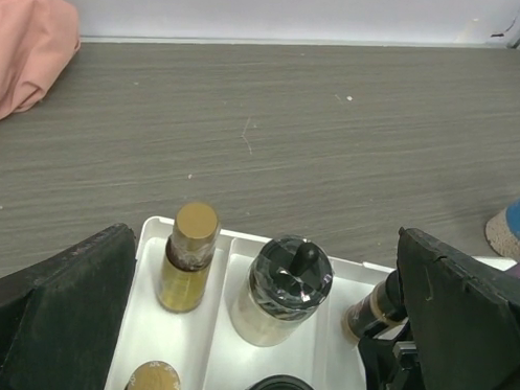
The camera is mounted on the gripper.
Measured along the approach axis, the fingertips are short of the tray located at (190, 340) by 7.1 centimeters.
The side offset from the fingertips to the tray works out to 7.1 centimeters left.
